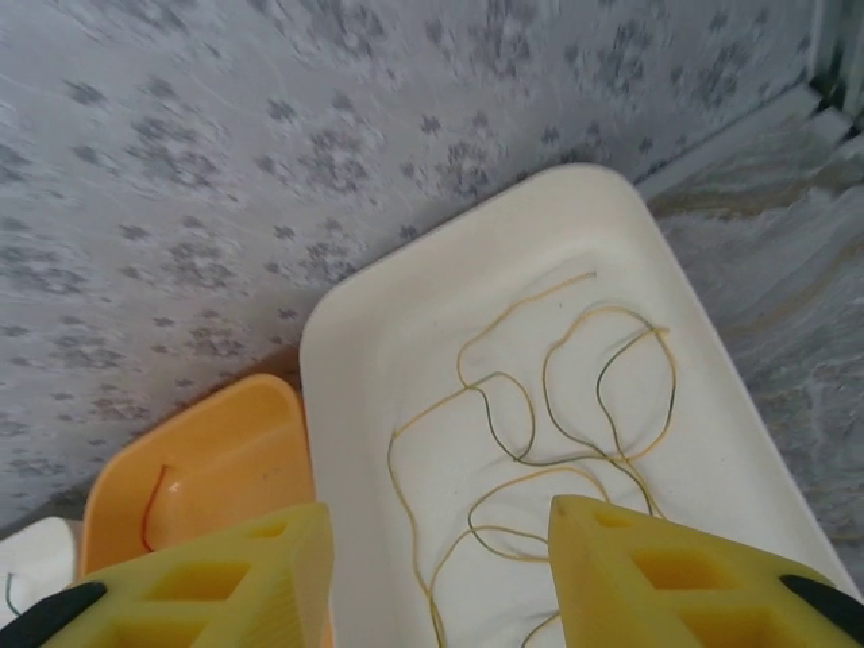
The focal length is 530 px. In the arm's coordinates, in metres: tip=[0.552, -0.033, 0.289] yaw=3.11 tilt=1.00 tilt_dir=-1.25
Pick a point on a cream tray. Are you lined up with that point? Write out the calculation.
Cream tray: at (317, 351)
Where the gripper would land if lowered straight down: (660, 565)
Gap right in the image ~ -0.199 m
Gap up in the image ~ 0.150 m
Image right, in the arm's axes = (cos(yaw), sin(yaw)) = (cos(3.11), sin(3.11)) = (-1.000, 0.032)
Image up, in the arm's axes = (-sin(yaw), cos(yaw)) = (-0.032, -1.000)
Move = gap right * image right + gap up * image up = -0.199 * (-1.000, 0.032) + 0.150 * (-0.032, -1.000) = (0.194, -0.156) m
New position = tip + move = (0.552, -0.033) + (0.194, -0.156) = (0.746, -0.189) m
Length of the move = sqrt(0.194**2 + (-0.156)**2) = 0.249 m
Lined up (within 0.02 m)? 0.249 >= 0.02, so no
